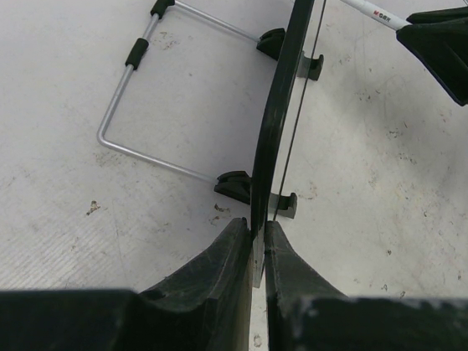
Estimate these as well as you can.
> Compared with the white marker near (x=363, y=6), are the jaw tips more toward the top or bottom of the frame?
Bottom
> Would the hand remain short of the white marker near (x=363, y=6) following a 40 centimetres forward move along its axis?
No
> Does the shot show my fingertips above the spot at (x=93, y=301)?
Yes
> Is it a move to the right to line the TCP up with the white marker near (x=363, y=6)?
Yes
